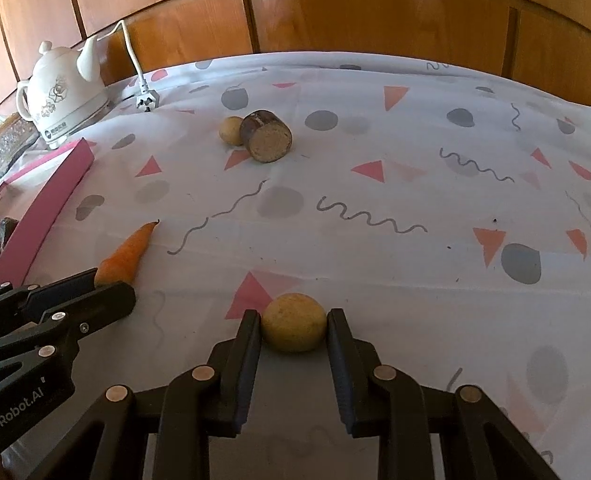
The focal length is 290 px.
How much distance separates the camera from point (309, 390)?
0.333 feet

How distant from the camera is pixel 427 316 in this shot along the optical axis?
4.67 inches

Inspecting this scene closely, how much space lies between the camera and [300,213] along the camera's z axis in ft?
0.563

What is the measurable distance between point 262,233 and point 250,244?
1.0 cm

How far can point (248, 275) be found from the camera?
14.3 centimetres

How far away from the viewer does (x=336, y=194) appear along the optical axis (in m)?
0.181

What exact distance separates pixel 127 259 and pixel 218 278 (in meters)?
0.056

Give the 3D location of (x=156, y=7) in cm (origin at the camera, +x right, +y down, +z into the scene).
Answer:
(-23.3, -39.2, 32.8)

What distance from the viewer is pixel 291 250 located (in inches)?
6.00

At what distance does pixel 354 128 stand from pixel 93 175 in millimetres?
253

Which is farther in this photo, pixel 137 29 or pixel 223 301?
pixel 137 29

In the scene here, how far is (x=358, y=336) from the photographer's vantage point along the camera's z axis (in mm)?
117

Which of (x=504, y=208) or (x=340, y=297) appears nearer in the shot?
(x=340, y=297)

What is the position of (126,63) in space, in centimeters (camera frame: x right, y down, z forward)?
(-32.5, -34.0, 41.2)

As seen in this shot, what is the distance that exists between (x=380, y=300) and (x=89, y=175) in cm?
28.3

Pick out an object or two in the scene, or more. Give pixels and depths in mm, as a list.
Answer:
- small round yellowish fruit [295, 329]: 106 mm

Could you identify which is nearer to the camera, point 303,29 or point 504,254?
point 504,254

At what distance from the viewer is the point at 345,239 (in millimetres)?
154
